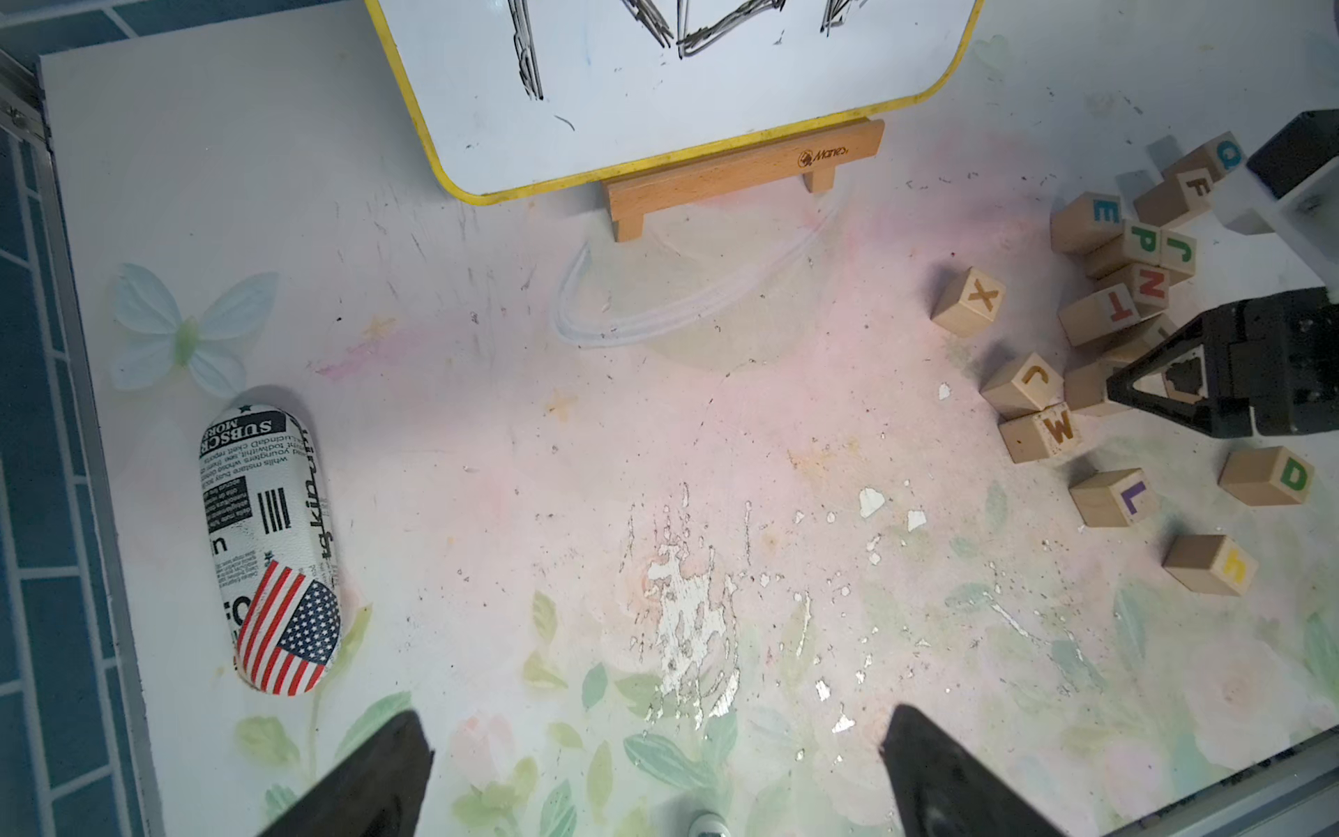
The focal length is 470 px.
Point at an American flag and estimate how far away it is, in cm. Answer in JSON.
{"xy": [290, 629], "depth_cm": 26.5}
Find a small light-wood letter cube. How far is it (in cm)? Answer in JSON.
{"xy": [1113, 498], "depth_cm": 31.9}
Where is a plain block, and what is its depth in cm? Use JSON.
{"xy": [1025, 388], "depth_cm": 32.4}
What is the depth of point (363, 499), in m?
0.31
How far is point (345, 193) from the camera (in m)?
0.34
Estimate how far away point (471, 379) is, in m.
0.32
